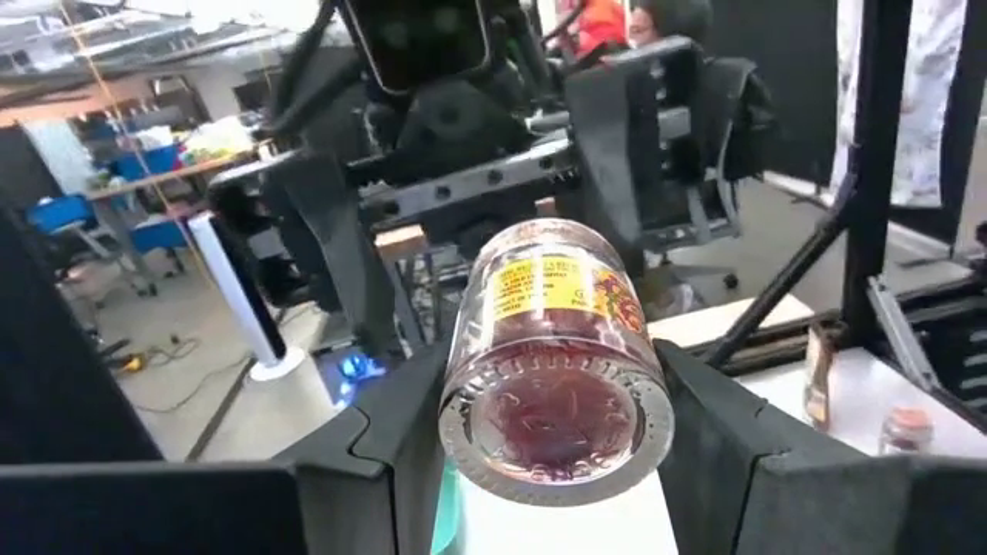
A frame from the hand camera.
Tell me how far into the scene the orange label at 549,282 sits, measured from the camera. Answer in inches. 3.7 inches
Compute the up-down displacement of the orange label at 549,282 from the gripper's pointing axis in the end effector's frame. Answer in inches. 0.9 inches up
